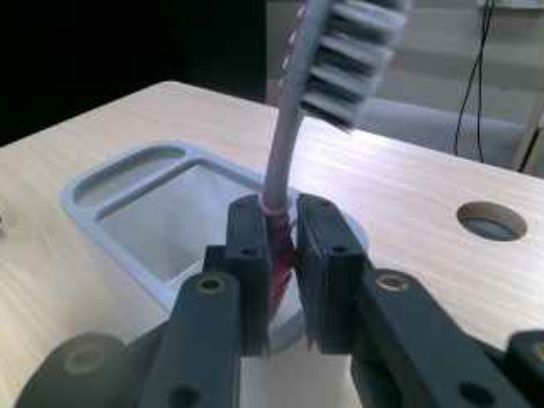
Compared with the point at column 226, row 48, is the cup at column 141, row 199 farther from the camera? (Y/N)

N

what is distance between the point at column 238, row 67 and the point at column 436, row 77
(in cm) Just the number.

72

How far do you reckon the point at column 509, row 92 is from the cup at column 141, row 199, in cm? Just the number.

139

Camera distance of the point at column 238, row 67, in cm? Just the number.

143

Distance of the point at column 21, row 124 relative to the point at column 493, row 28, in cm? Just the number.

142

